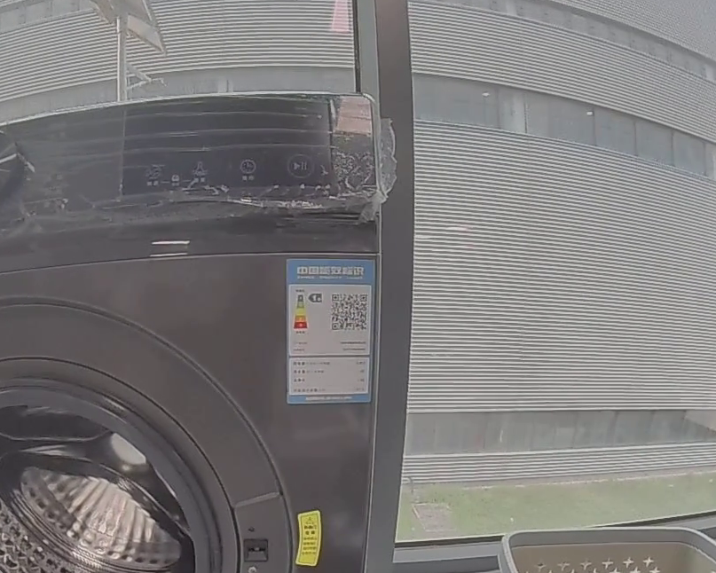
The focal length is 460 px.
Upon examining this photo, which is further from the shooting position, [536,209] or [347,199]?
[536,209]

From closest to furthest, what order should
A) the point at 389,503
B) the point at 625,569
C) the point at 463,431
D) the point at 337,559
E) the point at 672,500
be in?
the point at 337,559 → the point at 625,569 → the point at 389,503 → the point at 463,431 → the point at 672,500

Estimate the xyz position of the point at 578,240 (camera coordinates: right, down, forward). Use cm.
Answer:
(53.2, -13.0, 113.0)

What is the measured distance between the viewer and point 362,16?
3.176 ft

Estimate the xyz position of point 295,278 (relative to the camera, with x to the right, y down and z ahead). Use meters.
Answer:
(-0.044, -0.006, 0.339)

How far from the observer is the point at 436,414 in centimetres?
106.0

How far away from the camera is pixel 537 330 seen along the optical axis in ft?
3.639

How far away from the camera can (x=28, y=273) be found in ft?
0.979

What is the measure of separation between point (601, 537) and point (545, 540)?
98mm

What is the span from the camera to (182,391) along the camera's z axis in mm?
327

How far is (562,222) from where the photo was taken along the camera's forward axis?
44.14 inches

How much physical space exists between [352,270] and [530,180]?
890 millimetres

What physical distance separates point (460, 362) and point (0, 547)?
962 mm

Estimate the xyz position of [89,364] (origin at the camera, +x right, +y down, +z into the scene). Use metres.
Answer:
(-0.204, 0.050, 0.313)

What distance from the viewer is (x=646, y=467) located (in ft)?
3.929

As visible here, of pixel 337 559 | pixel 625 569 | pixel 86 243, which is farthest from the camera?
pixel 625 569

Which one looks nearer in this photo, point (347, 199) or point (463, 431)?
point (347, 199)

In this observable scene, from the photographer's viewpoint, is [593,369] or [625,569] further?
[593,369]

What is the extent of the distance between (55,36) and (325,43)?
0.592 metres

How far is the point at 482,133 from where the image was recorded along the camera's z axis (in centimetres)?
107.8

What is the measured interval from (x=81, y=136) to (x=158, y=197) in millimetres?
82

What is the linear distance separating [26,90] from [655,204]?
1.527 metres

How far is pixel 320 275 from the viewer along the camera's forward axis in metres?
0.343
